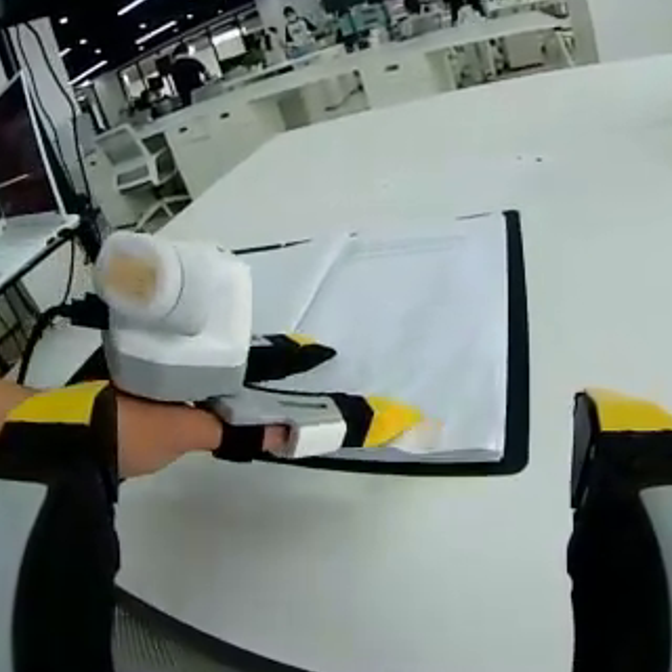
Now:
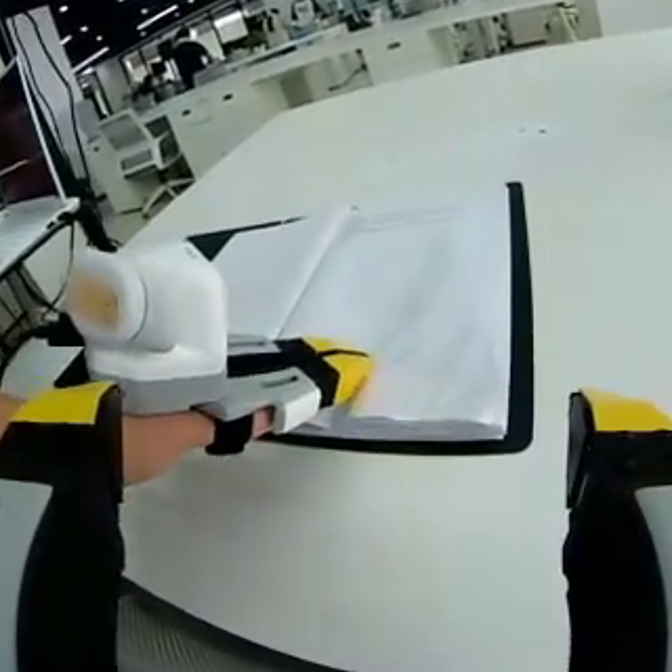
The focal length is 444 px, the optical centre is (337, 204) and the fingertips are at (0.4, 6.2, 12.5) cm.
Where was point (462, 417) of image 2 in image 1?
[461, 441]
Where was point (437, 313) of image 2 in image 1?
[437, 340]
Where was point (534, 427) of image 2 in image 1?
[530, 450]
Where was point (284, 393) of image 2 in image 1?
[303, 416]
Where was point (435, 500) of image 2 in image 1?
[436, 520]
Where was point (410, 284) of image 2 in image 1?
[410, 312]
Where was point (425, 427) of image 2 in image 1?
[425, 450]
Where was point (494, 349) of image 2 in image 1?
[492, 375]
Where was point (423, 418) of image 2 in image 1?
[423, 443]
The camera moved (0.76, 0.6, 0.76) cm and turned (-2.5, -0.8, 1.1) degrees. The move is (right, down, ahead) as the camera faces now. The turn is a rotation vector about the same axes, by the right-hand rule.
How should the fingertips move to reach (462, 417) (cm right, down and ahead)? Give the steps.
Match in image 1: (461, 441)
Lens distortion: too large to triangulate
Estimated depth ≈ 22.4 cm
Right of the camera ≈ 7.1 cm
Down from the camera ≈ 12.1 cm
From the fingertips = (right, down, depth) - fingertips = (7.1, 12.1, 22.4) - (0.4, 6.2, 12.5) = (6.7, 5.9, 9.9) cm
Is that point where the fingertips would close? no
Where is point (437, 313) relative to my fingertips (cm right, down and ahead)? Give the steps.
Match in image 1: (437, 340)
Lens distortion: small
Corrected for the turn = (437, 340) rotated by (2.5, 0.8, -1.1) degrees = (445, 318)
Shift in x = 445 - 437 = 8 px, too small to triangulate
Estimated depth ≈ 31.3 cm
Right of the camera ≈ 7.4 cm
Down from the camera ≈ 8.0 cm
From the fingertips = (right, down, depth) - fingertips = (7.4, 8.0, 31.3) - (0.4, 6.2, 12.5) = (7.0, 1.8, 18.8) cm
Is that point where the fingertips would close? no
